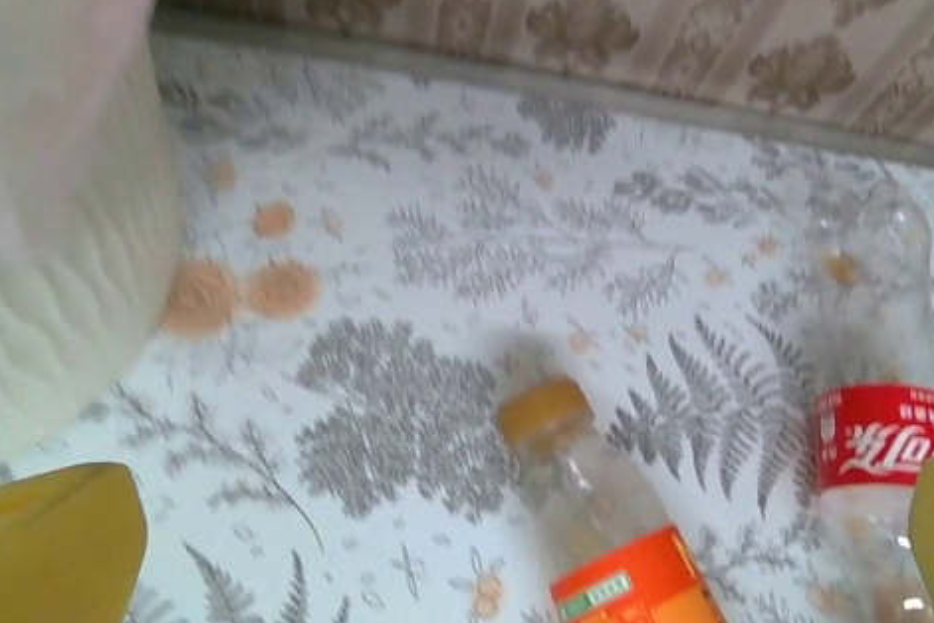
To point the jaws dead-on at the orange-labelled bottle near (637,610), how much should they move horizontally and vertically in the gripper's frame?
It's 4.4 centimeters to the right and 17.8 centimeters down in the gripper's frame.
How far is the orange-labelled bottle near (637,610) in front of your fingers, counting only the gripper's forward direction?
It's 11.8 centimeters.
